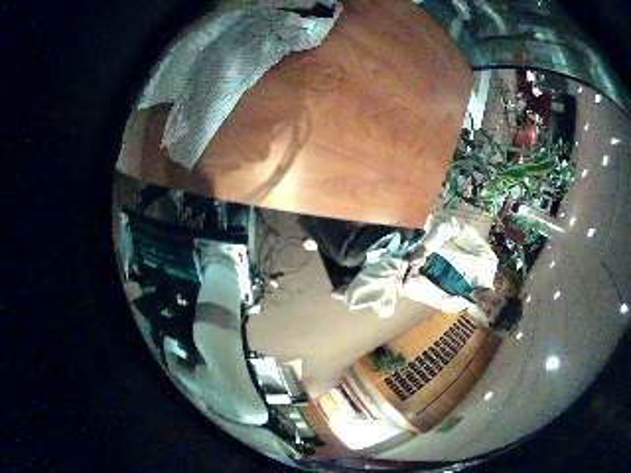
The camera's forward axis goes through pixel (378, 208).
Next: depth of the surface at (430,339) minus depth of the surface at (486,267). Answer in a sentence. The extra depth of the surface at (430,339) over the surface at (486,267) is 2600 millimeters.
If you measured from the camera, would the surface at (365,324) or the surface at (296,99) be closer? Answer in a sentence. In the comparison between the surface at (365,324) and the surface at (296,99), the closer to the camera is the surface at (296,99).
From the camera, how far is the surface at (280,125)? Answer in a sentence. From where the picture was taken, the surface at (280,125) is about 174 millimeters away.
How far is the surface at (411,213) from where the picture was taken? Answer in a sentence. The camera sees the surface at (411,213) at a depth of 406 millimeters.
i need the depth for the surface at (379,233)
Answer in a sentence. The estimated depth of the surface at (379,233) from the camera is 649 millimeters.
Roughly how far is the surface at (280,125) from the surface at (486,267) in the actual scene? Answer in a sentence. The real-world distance between the surface at (280,125) and the surface at (486,267) is approximately 931 millimeters.
